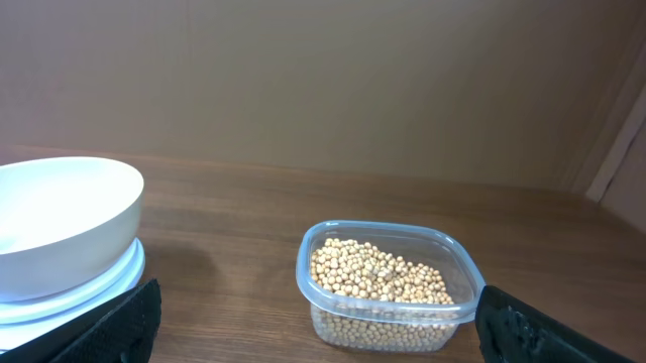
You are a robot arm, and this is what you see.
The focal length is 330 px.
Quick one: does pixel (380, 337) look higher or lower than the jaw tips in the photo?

lower

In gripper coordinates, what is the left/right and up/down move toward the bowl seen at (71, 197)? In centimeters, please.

left by 27.2 centimeters, down by 9.2 centimeters

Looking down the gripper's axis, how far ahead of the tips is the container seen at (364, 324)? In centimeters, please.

11.9 centimeters

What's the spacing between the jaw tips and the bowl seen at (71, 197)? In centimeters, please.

37.5 centimeters

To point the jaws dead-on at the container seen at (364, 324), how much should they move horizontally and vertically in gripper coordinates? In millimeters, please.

right by 36 millimeters, down by 142 millimeters

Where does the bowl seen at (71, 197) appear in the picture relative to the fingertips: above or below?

above

